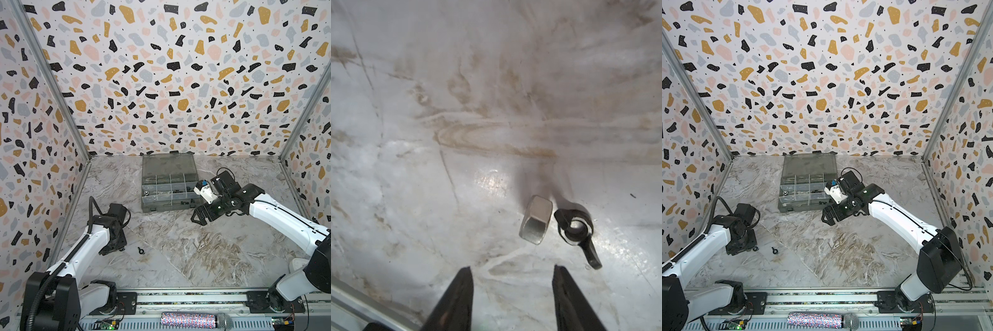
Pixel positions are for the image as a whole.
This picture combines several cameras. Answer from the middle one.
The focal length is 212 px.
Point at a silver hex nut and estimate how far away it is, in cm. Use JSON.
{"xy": [535, 220], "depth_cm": 11.3}
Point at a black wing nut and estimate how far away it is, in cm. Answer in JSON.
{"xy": [575, 228], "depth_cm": 12.9}
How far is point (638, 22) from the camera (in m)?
0.10
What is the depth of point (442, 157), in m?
0.14
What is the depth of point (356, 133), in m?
0.15
